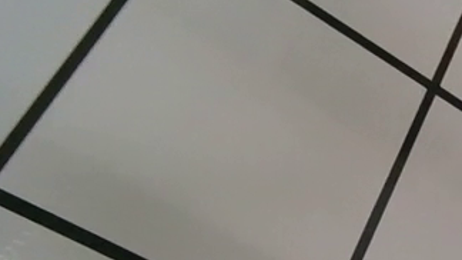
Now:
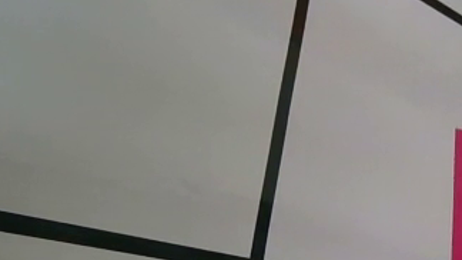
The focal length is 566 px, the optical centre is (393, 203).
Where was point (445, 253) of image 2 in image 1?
out of view
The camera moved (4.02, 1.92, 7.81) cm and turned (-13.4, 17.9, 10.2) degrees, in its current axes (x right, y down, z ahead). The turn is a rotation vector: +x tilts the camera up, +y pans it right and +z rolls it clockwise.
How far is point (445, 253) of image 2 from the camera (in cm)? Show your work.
In image 1: out of view, so can't triangulate
Depth ≈ 18.8 cm
